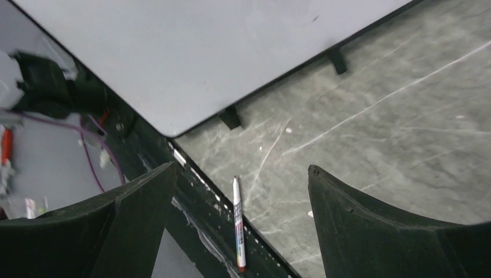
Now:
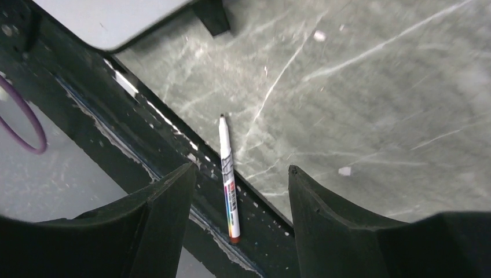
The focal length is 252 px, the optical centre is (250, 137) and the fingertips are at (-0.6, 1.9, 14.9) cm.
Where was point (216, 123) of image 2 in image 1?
[232, 182]
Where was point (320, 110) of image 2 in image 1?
[293, 173]
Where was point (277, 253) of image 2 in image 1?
out of view
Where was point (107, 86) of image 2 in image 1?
[168, 159]
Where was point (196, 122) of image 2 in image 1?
[220, 181]
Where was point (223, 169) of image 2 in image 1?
[235, 212]
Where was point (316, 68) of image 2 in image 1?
[288, 148]
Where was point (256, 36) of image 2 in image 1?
[255, 130]
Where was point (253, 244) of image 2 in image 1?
[255, 275]
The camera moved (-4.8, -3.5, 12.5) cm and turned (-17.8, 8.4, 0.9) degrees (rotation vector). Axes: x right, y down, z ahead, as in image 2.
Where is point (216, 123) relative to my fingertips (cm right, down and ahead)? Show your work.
Same point in image 1: (232, 182)
Lens distortion: small
Without the rotation = (232, 182) rotated by (17.8, -8.4, -0.9) degrees = (194, 104)
Parallax in x = 194 - 216 = -22 px
Pixels from centre = 194 - 250 = -56 px
Depth = (focal length * move right - pixels from centre * move ahead) / parallax = (252 * (-4.8) - (-56) * 12.5) / (-22) = (-1209.6 - (-700)) / (-22) = -509.6 / (-22) = 23.2 cm
Right of the camera = (x - centre x) * depth / focal length = (216 - 250) * 23.2 / 252 = -3.1 cm
Down from the camera = (y - centre y) * depth / focal length = (123 - 137) * 23.2 / 252 = -1.3 cm
Offset = (right, down, depth) - fingertips = (-3.1, -1.3, 23.2) - (-0.6, 1.9, 14.9) = (-2.5, -3.2, 8.3) cm
Between the fingers? no
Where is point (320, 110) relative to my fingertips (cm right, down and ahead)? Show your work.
Same point in image 1: (293, 173)
Lens distortion: small
Without the rotation = (293, 173) rotated by (17.8, -8.4, -0.9) degrees = (255, 94)
Parallax in x = 255 - 320 = -65 px
Pixels from centre = 255 - 250 = 5 px
Depth = (focal length * move right - pixels from centre * move ahead) / parallax = (252 * (-4.8) - 5 * 12.5) / (-65) = (-1209.6 - 62.5) / (-65) = -1272.1 / (-65) = 19.6 cm
Right of the camera = (x - centre x) * depth / focal length = (320 - 250) * 19.6 / 252 = 5.4 cm
Down from the camera = (y - centre y) * depth / focal length = (110 - 137) * 19.6 / 252 = -2.1 cm
Offset = (right, down, depth) - fingertips = (5.4, -2.1, 19.6) - (-0.6, 1.9, 14.9) = (6.0, -4.0, 4.7) cm
Between the fingers? no
